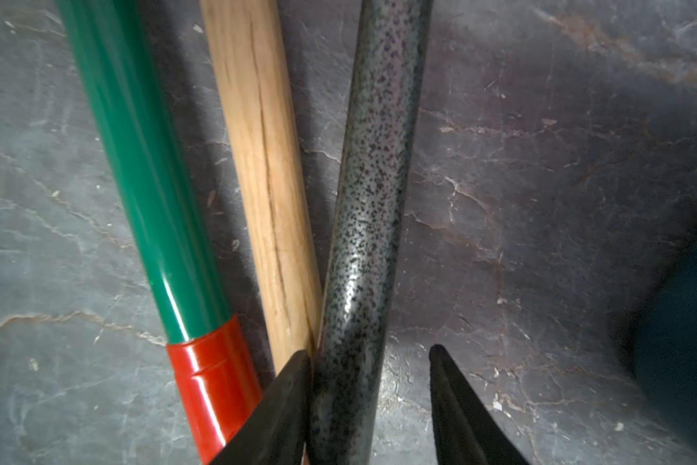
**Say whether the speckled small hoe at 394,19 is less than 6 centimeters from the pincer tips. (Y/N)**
N

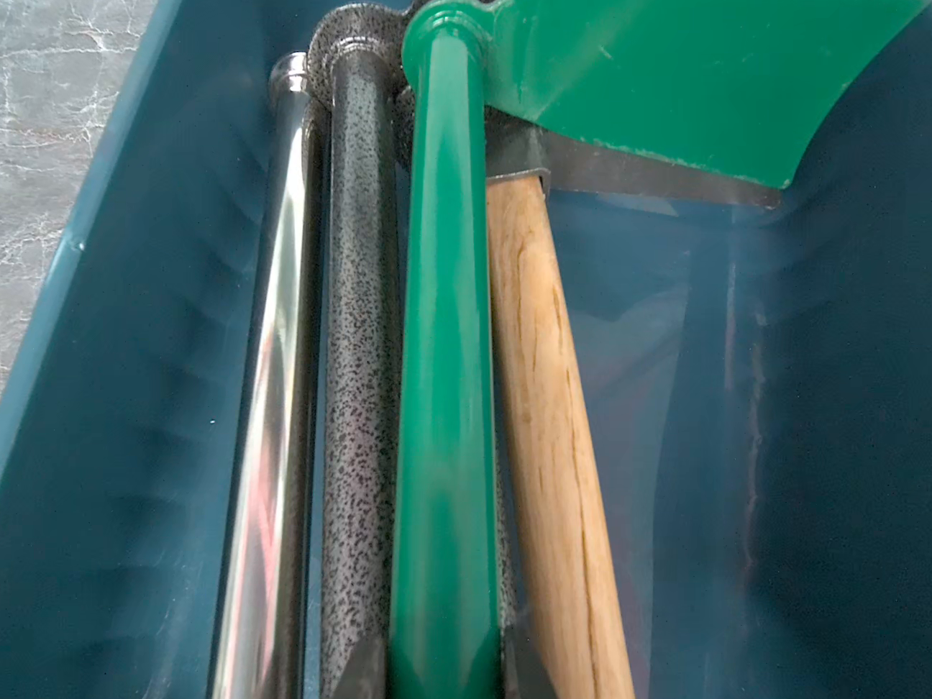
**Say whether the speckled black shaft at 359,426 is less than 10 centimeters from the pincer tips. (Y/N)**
Y

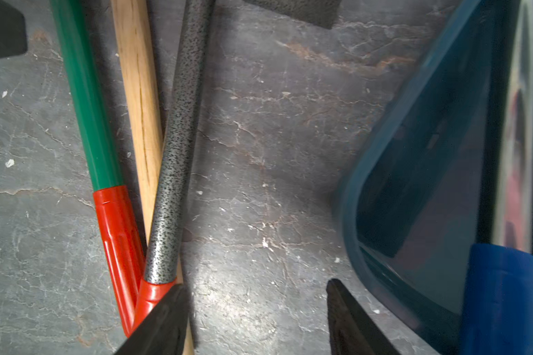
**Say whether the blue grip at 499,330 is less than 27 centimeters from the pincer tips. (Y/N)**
Y

